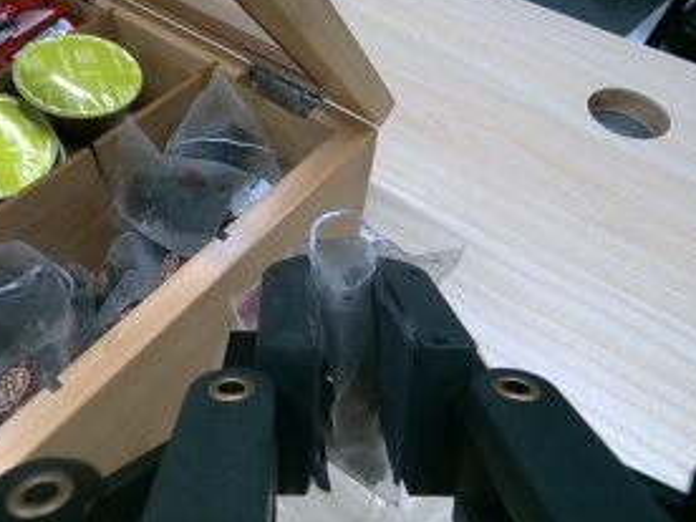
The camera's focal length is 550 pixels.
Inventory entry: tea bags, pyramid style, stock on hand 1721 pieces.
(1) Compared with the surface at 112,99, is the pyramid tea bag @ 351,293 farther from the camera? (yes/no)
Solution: No.
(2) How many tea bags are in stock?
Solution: There are 1721 pieces in stock.
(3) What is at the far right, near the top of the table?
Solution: A round hole in the tabletop.
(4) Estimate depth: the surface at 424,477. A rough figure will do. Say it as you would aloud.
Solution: Eighty millimetres.
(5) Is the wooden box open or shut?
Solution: It's open.
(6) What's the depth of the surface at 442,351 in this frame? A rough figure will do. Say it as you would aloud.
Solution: Seventy-five millimetres.
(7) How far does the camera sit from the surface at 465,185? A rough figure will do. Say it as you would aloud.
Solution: Three hundred fifteen millimetres.
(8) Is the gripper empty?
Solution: No, it isn't.
